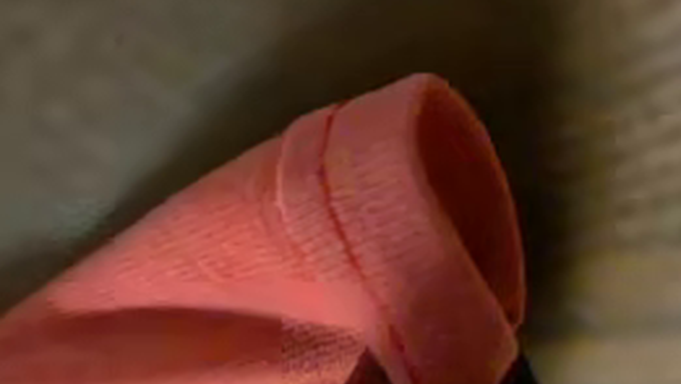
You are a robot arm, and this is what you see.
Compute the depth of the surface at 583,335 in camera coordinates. It's about 9.2cm away.
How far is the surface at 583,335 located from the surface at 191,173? Around 4.9cm, point to point.
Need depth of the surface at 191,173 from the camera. Maybe 10.3cm.
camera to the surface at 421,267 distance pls Looks like 8.5cm.
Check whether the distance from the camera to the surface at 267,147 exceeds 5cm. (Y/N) Y
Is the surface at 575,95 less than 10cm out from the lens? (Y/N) Y
